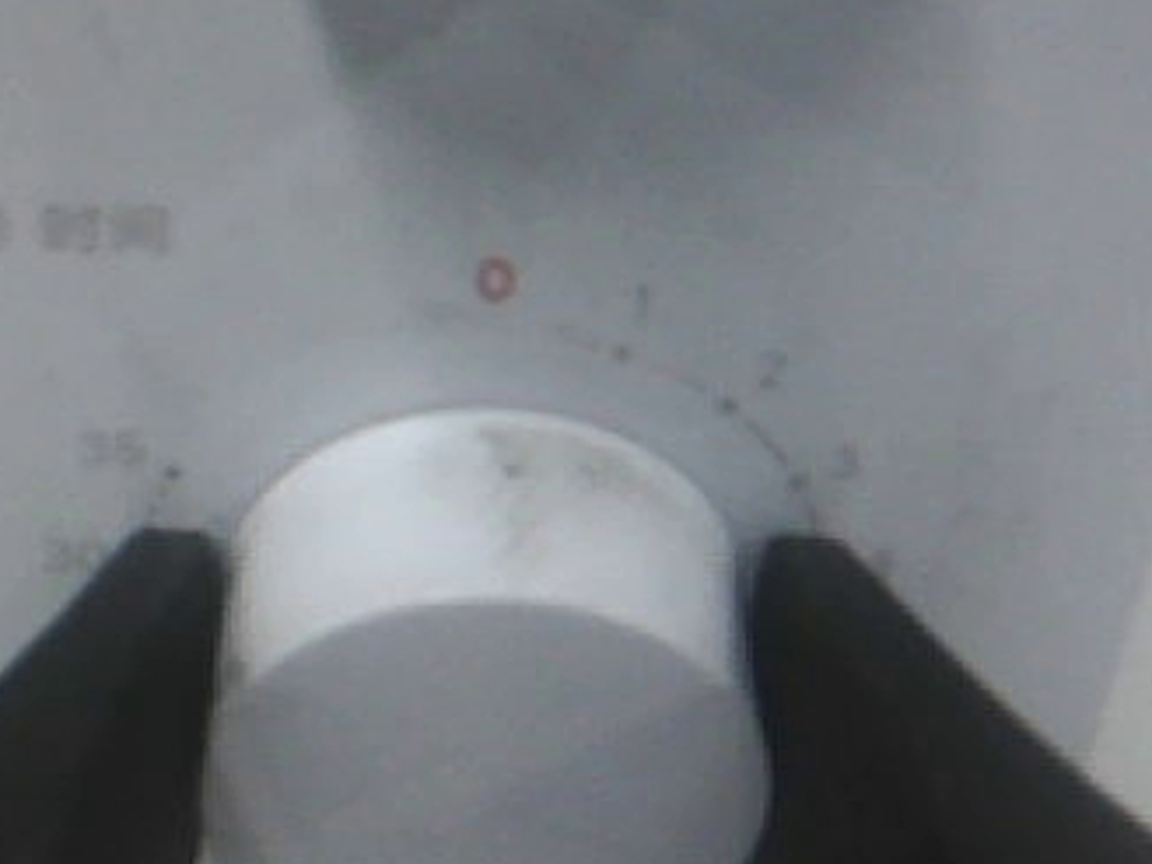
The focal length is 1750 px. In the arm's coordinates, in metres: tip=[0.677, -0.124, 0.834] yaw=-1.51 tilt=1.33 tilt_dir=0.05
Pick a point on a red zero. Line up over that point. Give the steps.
Red zero: pixel (491, 285)
Going straight down, the gripper lands at: (484, 660)
Error right in the image ≈ 0.000 m
Error up in the image ≈ 0.006 m
Image right, in the arm's axes = (cos(yaw), sin(yaw)) = (cos(-1.51), sin(-1.51)) = (0.061, -0.998)
Image up, in the arm's axes = (-sin(yaw), cos(yaw)) = (0.998, 0.061)
Move = error right · image right + error up · image up = 0.000 · (0.061, -0.998) + 0.006 · (0.998, 0.061) = (0.006, 0.000) m
New position = tip + move = (0.677, -0.124) + (0.006, 0.000) = (0.683, -0.124) m
Distance to move = √(0.006² + 0.000²) = 0.006 m
Lined up before the move (within 0.02 m)? 0.006 < 0.02, so yes
